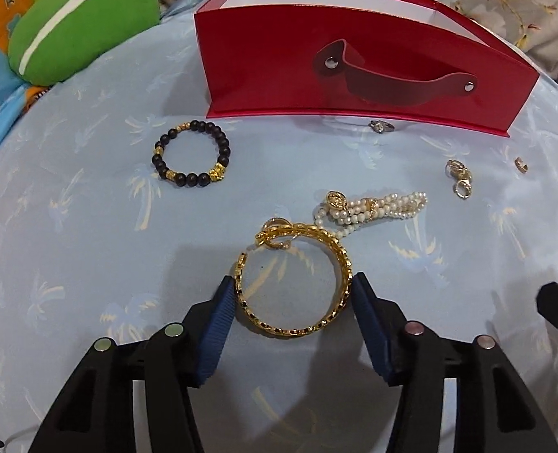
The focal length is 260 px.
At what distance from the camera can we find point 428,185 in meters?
0.16

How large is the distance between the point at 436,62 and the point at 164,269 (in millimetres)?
240

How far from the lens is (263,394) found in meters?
0.10

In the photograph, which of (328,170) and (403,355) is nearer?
(403,355)

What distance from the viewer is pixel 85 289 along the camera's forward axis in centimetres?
12.6

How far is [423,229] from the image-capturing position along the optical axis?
0.14 metres

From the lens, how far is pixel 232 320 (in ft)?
0.39

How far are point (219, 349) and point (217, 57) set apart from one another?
0.18 metres

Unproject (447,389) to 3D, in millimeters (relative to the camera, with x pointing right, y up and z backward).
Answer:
(86, -88, -93)

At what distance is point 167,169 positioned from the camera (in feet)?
0.53

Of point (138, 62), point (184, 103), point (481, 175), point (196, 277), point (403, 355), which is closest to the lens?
point (403, 355)

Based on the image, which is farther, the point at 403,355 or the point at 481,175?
the point at 481,175

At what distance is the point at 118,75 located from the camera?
265mm

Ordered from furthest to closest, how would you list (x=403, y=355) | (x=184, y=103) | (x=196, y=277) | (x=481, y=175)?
(x=184, y=103), (x=481, y=175), (x=196, y=277), (x=403, y=355)

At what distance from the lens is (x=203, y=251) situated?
0.454 ft

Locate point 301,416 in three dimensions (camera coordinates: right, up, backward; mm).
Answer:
(9, -89, -96)

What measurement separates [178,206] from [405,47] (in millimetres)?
194

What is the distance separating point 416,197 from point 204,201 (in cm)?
13.1

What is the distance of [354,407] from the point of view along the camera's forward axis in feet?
0.32

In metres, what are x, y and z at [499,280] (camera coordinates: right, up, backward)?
(0.143, -0.039, -0.120)

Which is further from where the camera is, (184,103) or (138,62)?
(138,62)

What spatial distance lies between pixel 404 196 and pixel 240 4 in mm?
339

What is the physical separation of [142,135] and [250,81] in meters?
0.10
